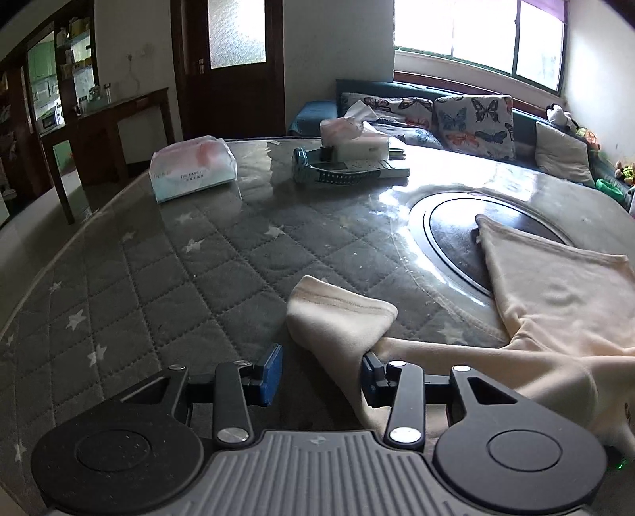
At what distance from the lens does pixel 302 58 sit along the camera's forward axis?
162.4 centimetres

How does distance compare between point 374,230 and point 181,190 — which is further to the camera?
point 181,190

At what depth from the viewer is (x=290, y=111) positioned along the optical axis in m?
1.877

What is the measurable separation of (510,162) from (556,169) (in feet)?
1.445

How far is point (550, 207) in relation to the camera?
1.274 feet

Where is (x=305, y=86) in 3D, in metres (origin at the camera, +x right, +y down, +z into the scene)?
(-0.094, -1.350, 1.754)

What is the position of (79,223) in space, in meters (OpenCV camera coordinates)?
(-1.829, -0.429, 1.675)

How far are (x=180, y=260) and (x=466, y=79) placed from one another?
9.461 ft

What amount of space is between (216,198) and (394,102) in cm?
172.2

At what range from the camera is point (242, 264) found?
0.865 feet

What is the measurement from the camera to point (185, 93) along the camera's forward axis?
1846mm

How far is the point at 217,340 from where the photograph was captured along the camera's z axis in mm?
200

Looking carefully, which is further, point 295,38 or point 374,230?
point 295,38

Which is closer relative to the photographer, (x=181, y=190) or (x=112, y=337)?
(x=112, y=337)

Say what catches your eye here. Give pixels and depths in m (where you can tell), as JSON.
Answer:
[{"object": "dark round inset", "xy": [452, 238], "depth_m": 0.307}, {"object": "tissue pack", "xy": [192, 169], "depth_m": 0.356}, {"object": "cream garment", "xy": [555, 302], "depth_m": 0.225}, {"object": "sofa", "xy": [320, 118]}, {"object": "grey star-quilted table", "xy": [178, 278], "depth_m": 0.249}, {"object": "tissue box", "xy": [353, 137], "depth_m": 0.410}]

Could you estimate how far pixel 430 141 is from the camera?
1523 mm

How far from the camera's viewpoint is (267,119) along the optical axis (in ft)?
6.793

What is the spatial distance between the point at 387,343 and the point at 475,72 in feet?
9.679
